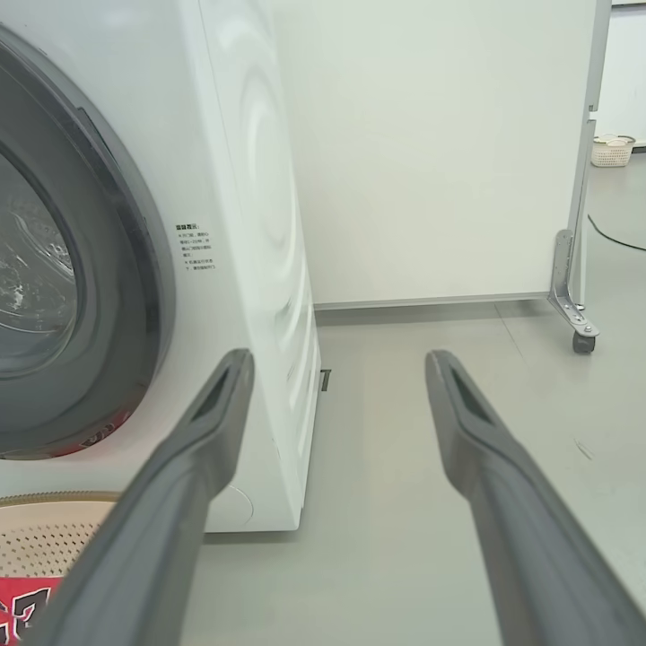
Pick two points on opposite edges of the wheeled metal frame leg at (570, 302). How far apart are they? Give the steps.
True span ≈ 24.3 cm
Edges: (556, 245), (583, 353)
Apparent span = sqrt((583 - 556)^2 + (353 - 245)^2) = 111 px
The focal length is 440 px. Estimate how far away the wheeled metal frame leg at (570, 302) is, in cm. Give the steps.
Depth = focal length * true span / apparent span = 440 * 24.3 / 111 = 96.3 cm
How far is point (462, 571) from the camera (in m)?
0.547
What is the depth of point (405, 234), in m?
0.957
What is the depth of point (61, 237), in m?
0.416
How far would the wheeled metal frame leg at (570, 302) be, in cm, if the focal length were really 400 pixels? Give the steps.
Depth = focal length * true span / apparent span = 400 * 24.3 / 111 = 87.6 cm
